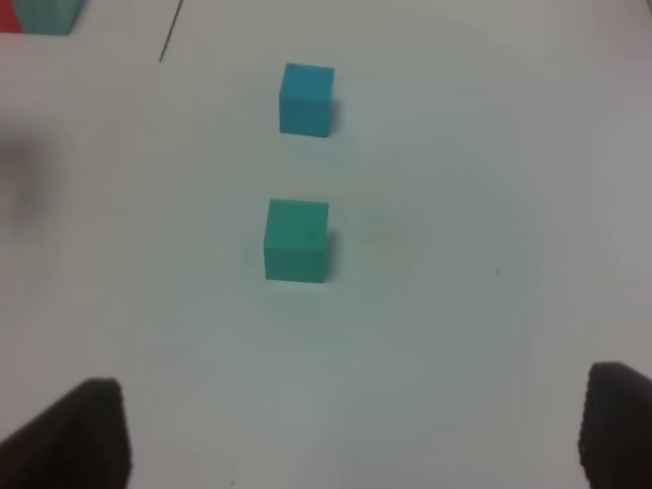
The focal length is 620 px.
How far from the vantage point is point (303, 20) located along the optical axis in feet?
2.00

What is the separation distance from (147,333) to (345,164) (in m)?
0.20

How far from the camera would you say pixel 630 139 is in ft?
1.76

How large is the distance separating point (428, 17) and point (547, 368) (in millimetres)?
387

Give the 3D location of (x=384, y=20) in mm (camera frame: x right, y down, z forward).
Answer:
(56, -223, 620)

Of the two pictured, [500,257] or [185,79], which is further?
[185,79]

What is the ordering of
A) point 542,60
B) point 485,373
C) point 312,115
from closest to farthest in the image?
point 485,373, point 312,115, point 542,60

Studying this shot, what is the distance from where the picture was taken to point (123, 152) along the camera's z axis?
1.590ft

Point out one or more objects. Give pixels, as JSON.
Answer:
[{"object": "template", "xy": [42, 13]}]

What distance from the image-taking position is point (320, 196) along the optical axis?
18.57 inches

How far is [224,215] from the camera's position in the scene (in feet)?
1.49

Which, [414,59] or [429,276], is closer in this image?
[429,276]

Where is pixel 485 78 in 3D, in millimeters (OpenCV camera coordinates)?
(144, -153, 574)

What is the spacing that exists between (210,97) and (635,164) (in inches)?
14.13

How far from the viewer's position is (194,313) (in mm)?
402

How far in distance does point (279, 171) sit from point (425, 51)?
0.21 m

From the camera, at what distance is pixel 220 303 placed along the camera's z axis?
408 millimetres

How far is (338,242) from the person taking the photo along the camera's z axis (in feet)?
1.46
